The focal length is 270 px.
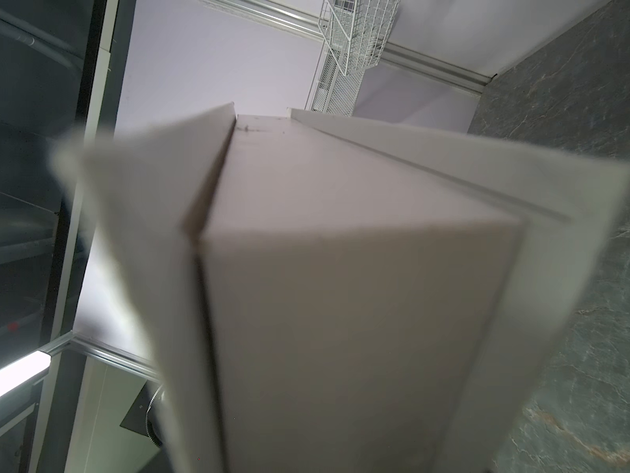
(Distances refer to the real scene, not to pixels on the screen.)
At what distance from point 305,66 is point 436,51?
1.031 ft

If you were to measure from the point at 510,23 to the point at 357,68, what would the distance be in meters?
0.280

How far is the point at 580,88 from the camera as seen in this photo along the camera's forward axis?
343 millimetres

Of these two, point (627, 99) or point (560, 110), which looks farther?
point (560, 110)

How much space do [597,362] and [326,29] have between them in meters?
0.693

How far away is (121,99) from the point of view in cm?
74.0

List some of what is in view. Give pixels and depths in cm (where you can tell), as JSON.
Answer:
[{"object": "wire rack", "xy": [357, 36]}, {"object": "mat", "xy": [607, 123], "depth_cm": 29.0}]

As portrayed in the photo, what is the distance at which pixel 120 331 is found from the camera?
0.808 m

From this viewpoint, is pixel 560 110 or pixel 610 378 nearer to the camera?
pixel 610 378

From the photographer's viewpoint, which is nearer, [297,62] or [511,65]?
[511,65]

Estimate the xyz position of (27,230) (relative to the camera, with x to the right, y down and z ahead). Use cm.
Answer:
(-210.8, -4.4, 194.0)

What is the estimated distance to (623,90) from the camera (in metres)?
0.283

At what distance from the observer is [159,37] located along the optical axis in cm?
70.5

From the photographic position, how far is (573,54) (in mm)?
371

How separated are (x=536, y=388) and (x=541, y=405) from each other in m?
0.016

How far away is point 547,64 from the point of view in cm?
42.1

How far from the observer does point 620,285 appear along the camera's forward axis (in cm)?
23.6

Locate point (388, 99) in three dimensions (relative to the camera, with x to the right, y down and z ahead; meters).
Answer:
(0.193, -0.338, 0.690)
